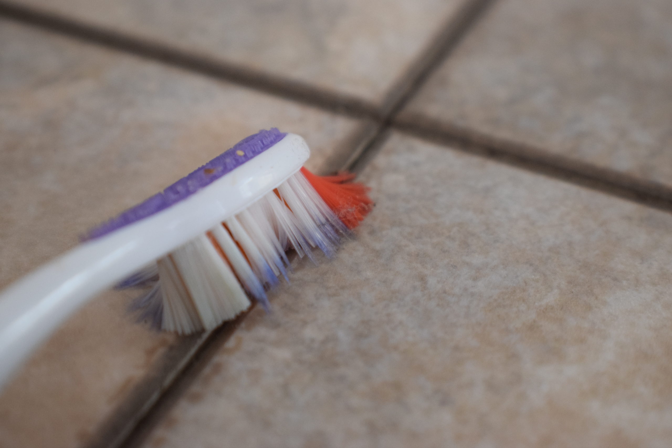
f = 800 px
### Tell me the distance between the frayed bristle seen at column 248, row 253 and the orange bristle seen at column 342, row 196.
1.5 centimetres

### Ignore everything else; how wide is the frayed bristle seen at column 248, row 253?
1.1 centimetres

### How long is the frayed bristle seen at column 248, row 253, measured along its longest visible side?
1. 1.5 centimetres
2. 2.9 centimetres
2.

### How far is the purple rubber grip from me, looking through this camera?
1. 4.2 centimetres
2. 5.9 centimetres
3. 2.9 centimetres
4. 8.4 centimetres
4.

